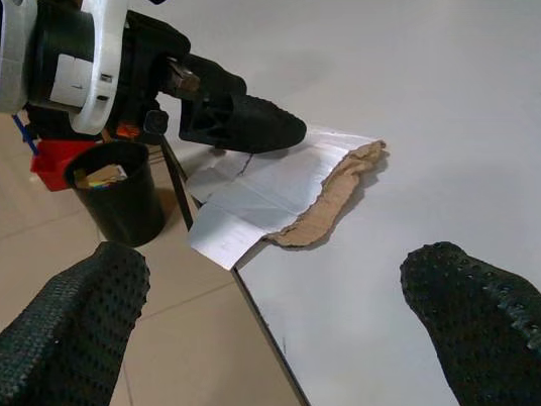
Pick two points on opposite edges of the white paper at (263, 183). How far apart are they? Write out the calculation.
True span: about 11.2 cm
Endpoints: (189, 238), (336, 131)
Apparent span = sqrt((336 - 189)^2 + (238 - 131)^2) = 182 px
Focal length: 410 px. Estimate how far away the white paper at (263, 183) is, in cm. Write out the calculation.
Distance = focal length * true span / apparent span = 410 * 11.2 / 182 = 25.2 cm
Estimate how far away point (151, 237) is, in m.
1.124
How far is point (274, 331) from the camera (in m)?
0.173
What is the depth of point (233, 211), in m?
0.223
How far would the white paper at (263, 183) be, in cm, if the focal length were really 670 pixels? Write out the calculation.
Distance = focal length * true span / apparent span = 670 * 11.2 / 182 = 41.2 cm
